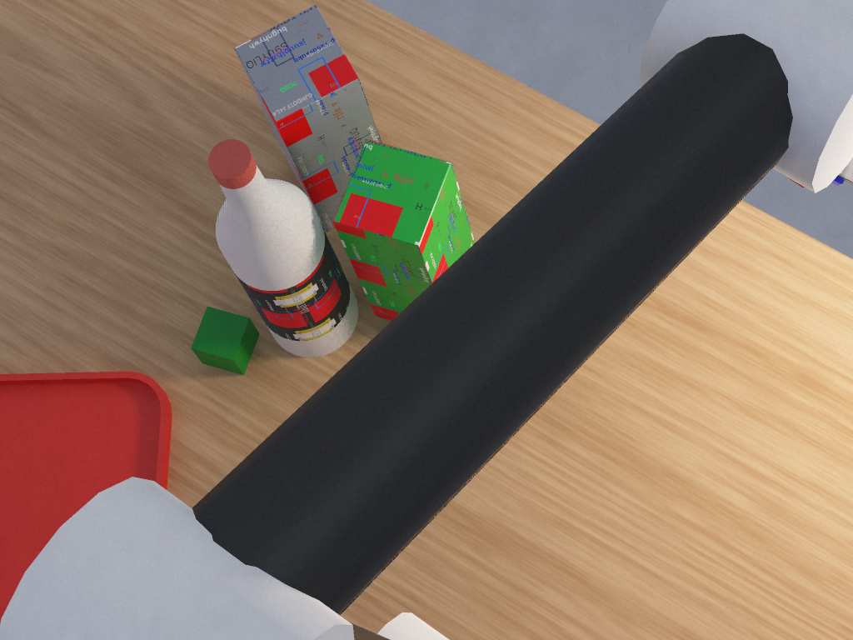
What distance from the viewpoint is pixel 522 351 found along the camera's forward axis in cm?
84.2

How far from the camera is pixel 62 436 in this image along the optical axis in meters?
1.575

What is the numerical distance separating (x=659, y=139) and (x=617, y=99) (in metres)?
1.397

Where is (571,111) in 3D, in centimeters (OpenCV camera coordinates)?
(12.3, -17.7, 162.0)

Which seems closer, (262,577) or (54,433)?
(262,577)

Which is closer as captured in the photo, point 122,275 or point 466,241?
point 466,241

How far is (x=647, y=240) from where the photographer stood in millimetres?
890

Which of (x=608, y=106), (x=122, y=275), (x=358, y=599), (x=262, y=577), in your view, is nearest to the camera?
(x=262, y=577)

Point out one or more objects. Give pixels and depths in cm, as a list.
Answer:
- box [401, 224]: 138.8 cm
- bottle [281, 256]: 139.2 cm

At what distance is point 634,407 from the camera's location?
1520 mm

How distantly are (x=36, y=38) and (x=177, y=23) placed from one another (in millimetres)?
131

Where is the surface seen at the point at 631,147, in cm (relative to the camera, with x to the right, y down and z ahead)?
(9.7, -8.2, 90.7)

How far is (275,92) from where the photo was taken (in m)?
1.428

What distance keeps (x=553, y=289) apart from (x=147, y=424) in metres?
0.773

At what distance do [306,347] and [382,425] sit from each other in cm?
75.2

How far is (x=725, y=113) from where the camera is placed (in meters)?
0.928

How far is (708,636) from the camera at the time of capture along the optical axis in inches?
57.03

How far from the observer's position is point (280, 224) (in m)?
1.376
